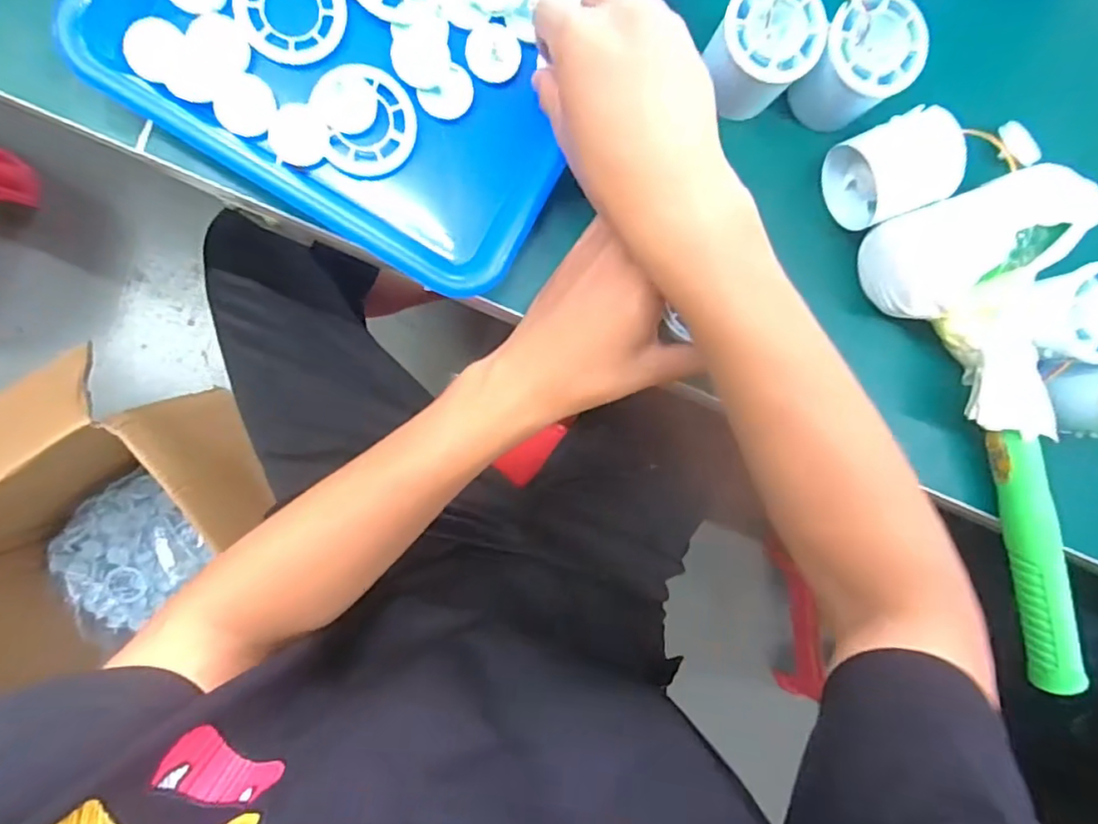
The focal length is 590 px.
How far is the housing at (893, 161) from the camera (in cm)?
34.8
